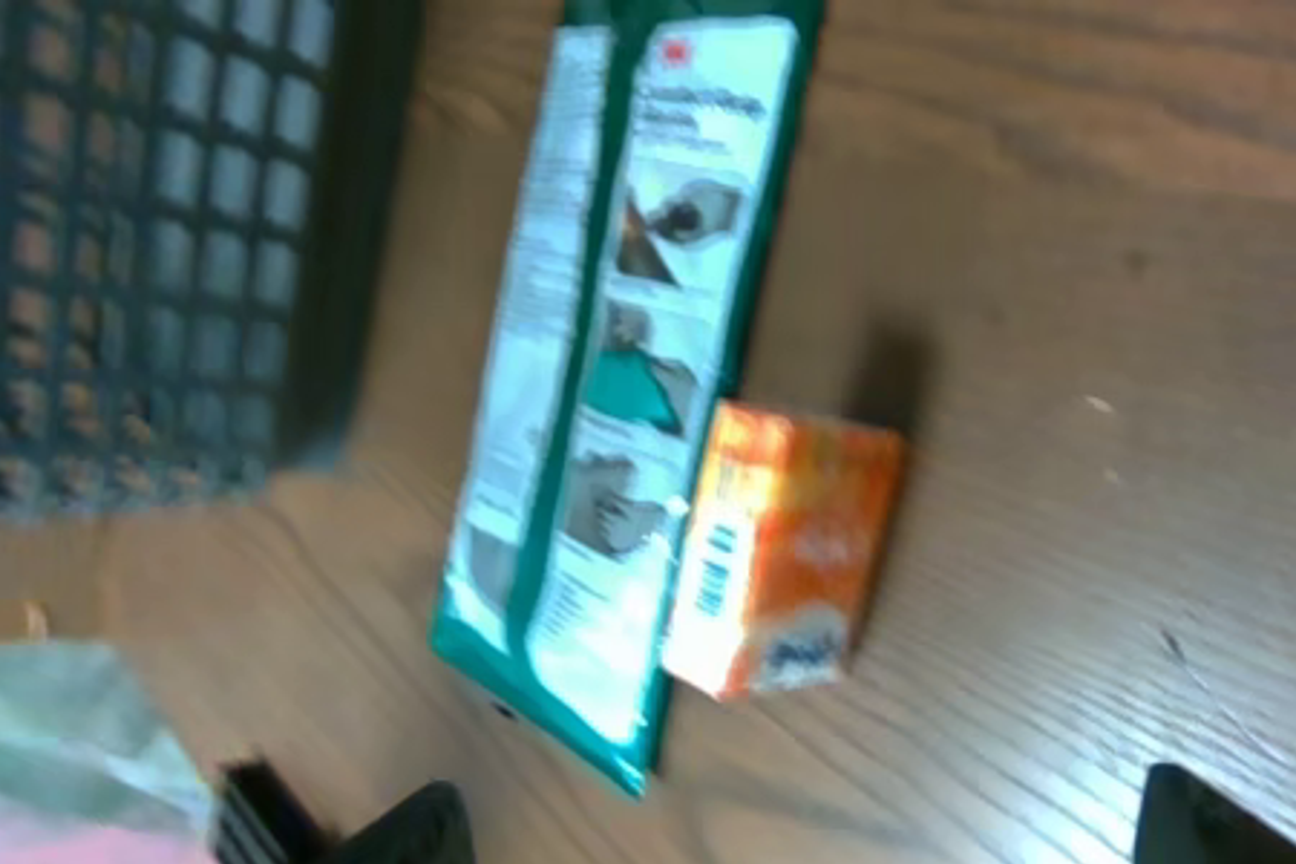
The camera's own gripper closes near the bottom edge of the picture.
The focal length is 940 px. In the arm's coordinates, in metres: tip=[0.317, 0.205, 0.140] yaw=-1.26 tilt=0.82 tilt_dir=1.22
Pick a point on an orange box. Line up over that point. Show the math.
Orange box: at (799, 476)
Where the gripper would land: (1223, 693)
Gap right in the picture ≈ -0.088 m
Gap up in the picture ≈ 0.049 m
Picture right, in the arm's axes = (cos(yaw), sin(yaw)) = (cos(-1.26), sin(-1.26)) = (0.306, -0.952)
Picture up, in the arm's axes = (-sin(yaw), cos(yaw)) = (0.952, 0.306)
Move = gap right × picture right + gap up × picture up = -0.088 × (0.306, -0.952) + 0.049 × (0.952, 0.306) = (0.020, 0.099) m
New position = tip + move = (0.317, 0.205) + (0.020, 0.099) = (0.337, 0.304) m
Length of the move = √(0.020² + 0.099²) = 0.101 m
Lined up already (within 0.02 m)? 0.101 ≥ 0.02, so no
